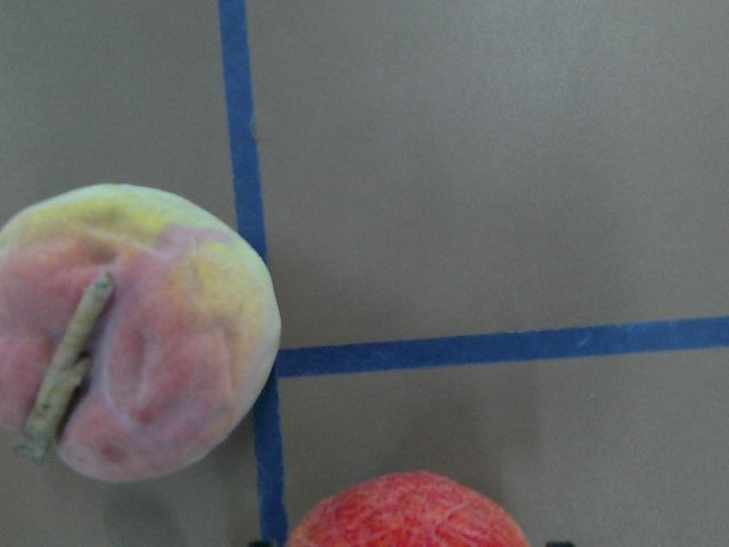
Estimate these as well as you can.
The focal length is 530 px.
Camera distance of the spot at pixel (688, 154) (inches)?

It's roughly 6.8 in from the lens.

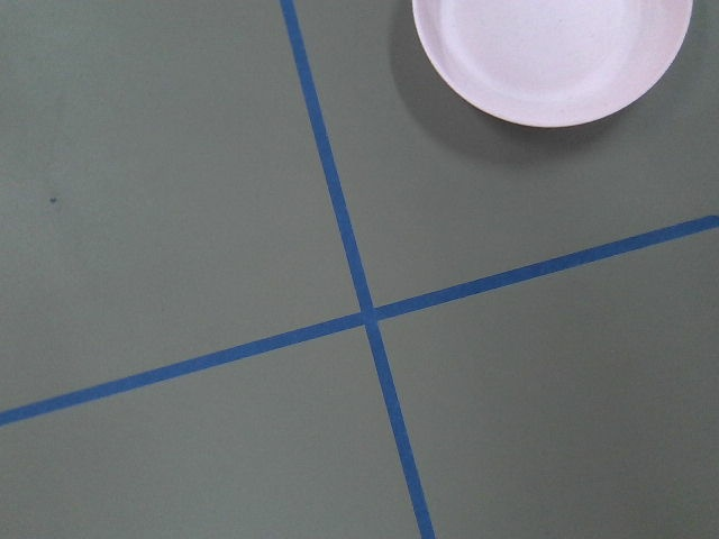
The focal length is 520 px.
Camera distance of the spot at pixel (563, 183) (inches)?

It's roughly 15.5 in from the lens.

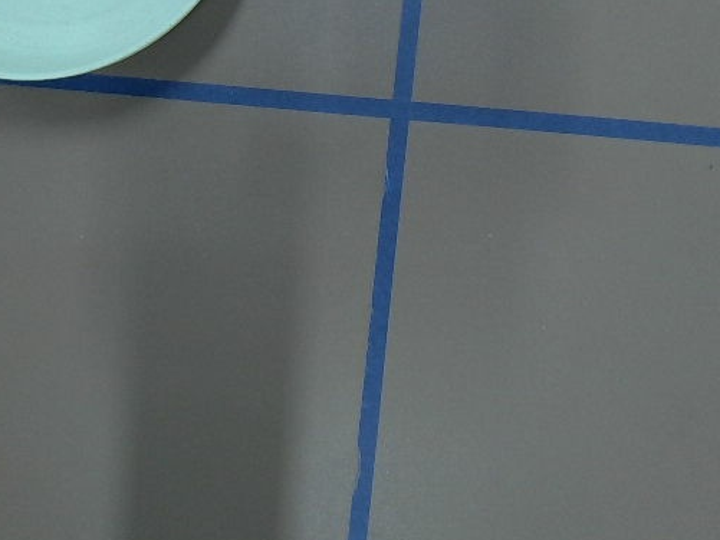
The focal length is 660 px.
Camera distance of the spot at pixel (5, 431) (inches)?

It's roughly 14.2 in from the lens.

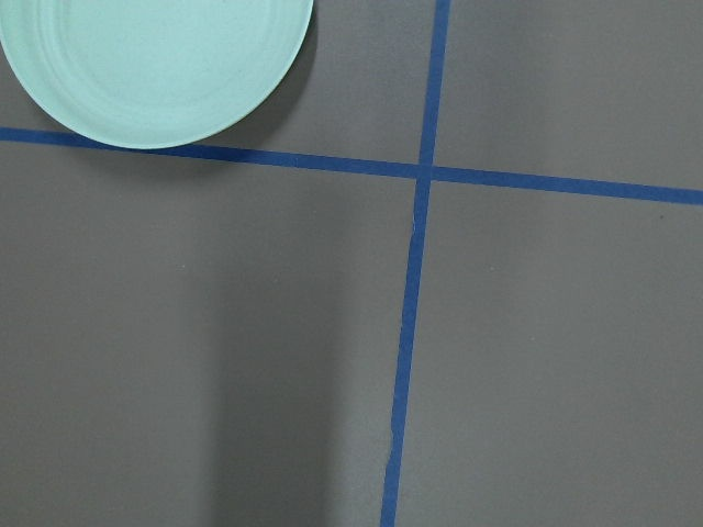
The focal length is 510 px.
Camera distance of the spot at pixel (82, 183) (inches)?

It's roughly 14.9 in from the lens.

